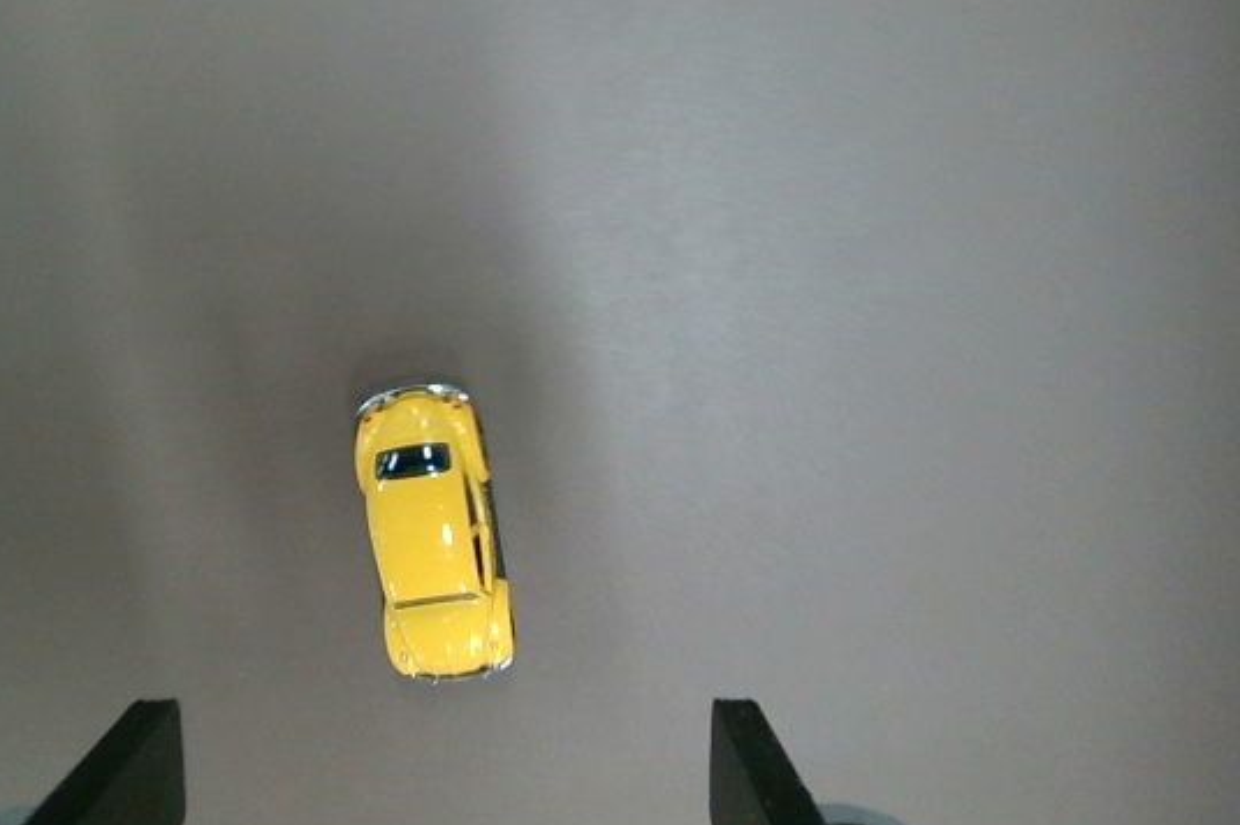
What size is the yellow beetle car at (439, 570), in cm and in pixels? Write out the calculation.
Actual span ≈ 10.8 cm
Edge pixels: (408, 385), (458, 678)
Span in pixels = √((458 - 408)² + (678 - 385)²) = 297 px
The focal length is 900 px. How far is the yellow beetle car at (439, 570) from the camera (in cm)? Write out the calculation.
Depth = focal length · actual span / span in pixels = 900 · 10.8 / 297 = 32.7 cm
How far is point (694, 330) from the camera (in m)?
0.33
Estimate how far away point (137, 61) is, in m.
0.32
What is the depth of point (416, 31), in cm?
31.8
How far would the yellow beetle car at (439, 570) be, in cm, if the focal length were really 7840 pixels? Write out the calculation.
Depth = focal length · actual span / span in pixels = 7840 · 10.8 / 297 = 285.1 cm
